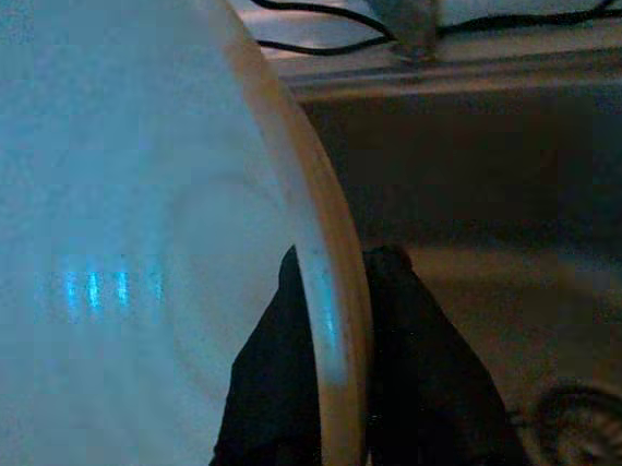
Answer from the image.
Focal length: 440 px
Could you estimate how far the plate at (107, 270) is from the camera (cm)?
14.9 cm
How far away does the spot at (212, 181) sit from the point where this was shot (cm)?
11.9 cm
Is the spot at (21, 257) nearer the camera than the spot at (406, 319) is? Answer yes or no.
no
Depth to the spot at (619, 461), please. [cm]
30.6 cm
